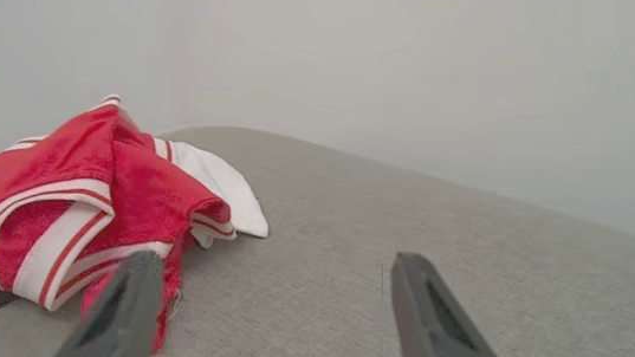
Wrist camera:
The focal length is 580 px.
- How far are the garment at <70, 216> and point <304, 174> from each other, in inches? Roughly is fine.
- 9 in
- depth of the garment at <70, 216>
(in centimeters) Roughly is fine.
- 32 cm
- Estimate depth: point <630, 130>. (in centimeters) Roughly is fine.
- 54 cm
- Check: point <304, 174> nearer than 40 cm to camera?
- No
